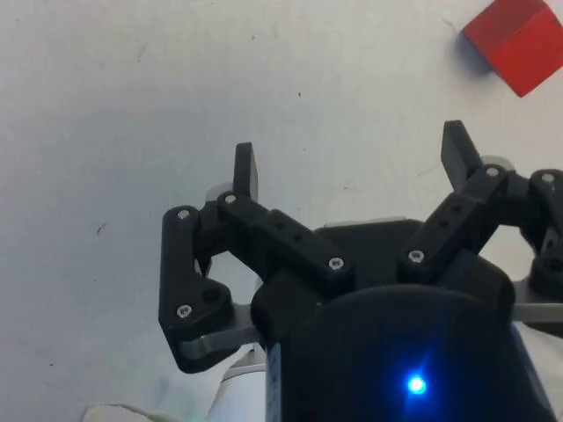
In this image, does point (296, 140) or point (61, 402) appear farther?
point (61, 402)

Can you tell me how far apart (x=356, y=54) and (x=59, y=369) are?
0.468 meters

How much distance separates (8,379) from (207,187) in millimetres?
346

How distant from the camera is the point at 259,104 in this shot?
42.5cm

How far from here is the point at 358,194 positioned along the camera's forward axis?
0.495m

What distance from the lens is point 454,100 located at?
0.444 meters

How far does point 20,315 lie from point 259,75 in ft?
1.140

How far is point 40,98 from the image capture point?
402 mm

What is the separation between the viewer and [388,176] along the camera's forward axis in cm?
48.5

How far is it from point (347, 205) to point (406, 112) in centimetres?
10.3

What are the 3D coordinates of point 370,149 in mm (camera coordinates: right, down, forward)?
(76, -61, 465)

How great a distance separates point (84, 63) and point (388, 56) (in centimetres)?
22.6

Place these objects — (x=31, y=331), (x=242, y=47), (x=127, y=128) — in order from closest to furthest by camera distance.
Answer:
(x=242, y=47) < (x=127, y=128) < (x=31, y=331)

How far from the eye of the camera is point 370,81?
424mm

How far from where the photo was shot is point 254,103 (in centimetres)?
42.4

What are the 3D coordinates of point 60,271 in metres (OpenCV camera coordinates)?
(-0.212, 0.048, 0.513)

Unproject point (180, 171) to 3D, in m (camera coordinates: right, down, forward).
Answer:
(-0.088, -0.042, 0.457)

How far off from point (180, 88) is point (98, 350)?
0.329 metres

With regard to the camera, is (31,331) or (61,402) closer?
(31,331)

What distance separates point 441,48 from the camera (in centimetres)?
41.4

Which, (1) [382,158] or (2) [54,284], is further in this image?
(2) [54,284]

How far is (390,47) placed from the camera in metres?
0.408

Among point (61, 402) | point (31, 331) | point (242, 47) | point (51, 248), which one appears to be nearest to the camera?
point (242, 47)
